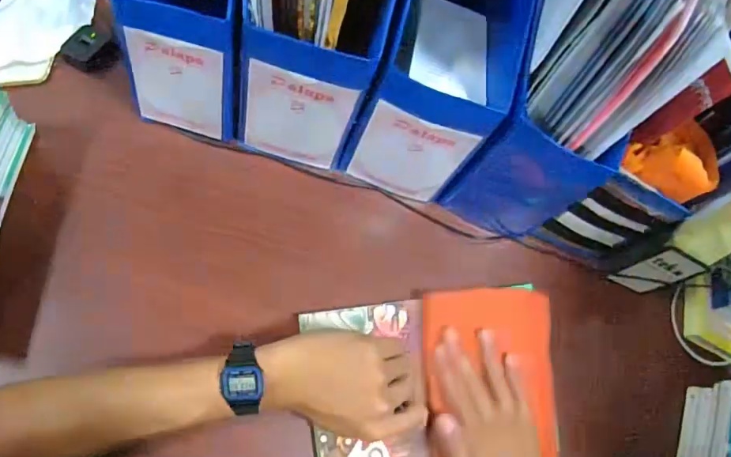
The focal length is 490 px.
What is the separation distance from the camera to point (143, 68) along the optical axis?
0.38 m

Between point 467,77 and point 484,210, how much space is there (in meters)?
0.15

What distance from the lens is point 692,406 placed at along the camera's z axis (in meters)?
0.52

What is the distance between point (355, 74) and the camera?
365 mm

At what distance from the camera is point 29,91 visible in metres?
0.45

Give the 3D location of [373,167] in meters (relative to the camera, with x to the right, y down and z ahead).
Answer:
(0.008, -0.059, 0.471)

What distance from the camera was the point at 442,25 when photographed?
0.42 metres

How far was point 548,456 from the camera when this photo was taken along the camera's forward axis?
422 mm

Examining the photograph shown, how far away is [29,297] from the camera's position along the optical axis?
1.209 feet

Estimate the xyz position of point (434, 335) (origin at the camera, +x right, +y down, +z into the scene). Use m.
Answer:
(0.066, 0.097, 0.442)

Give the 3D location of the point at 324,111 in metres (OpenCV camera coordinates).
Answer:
(-0.032, -0.100, 0.405)

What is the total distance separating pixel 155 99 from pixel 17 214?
180mm

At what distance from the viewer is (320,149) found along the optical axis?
1.511ft

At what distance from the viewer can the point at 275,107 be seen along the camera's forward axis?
0.41m
